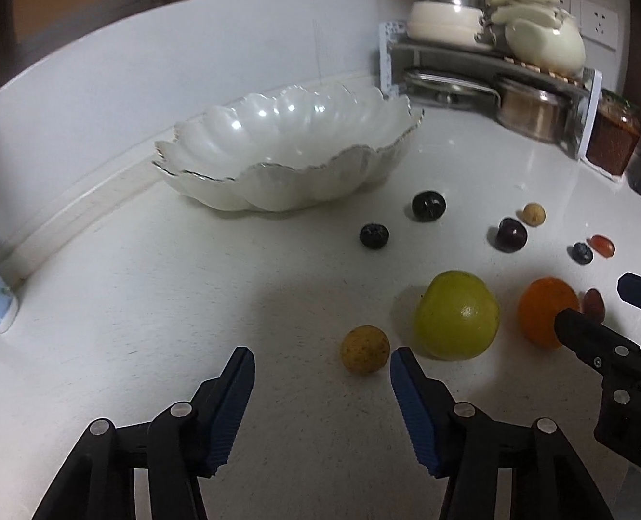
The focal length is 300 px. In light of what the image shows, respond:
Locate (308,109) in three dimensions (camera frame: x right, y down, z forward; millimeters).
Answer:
(-18, -215, 384)

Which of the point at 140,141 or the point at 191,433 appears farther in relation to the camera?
the point at 140,141

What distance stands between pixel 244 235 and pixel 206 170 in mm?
125

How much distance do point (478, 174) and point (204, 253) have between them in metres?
0.30

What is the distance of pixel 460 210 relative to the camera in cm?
24.9

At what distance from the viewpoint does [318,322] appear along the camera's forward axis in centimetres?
18.1

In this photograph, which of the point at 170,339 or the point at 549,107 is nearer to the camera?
the point at 170,339

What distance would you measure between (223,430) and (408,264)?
0.17 metres

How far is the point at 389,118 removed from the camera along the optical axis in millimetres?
314

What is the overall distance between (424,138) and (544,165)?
7.34 inches

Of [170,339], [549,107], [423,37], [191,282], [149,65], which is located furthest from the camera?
[423,37]

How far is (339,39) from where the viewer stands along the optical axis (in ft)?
1.48

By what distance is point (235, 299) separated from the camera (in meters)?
0.20

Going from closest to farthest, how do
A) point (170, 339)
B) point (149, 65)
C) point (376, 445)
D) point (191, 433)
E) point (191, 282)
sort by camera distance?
point (191, 433)
point (376, 445)
point (170, 339)
point (191, 282)
point (149, 65)

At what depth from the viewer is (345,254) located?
0.725 feet

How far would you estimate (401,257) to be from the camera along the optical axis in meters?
0.21

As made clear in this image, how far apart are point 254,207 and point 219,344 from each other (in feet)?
0.38

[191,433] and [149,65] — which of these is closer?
[191,433]

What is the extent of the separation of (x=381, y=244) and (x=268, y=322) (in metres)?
0.10

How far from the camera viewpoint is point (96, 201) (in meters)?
0.31

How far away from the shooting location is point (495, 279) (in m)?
0.19

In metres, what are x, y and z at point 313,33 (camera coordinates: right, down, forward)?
(-0.012, -0.401, 0.412)

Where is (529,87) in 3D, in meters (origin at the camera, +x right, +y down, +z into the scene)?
(0.336, -0.286, 0.329)
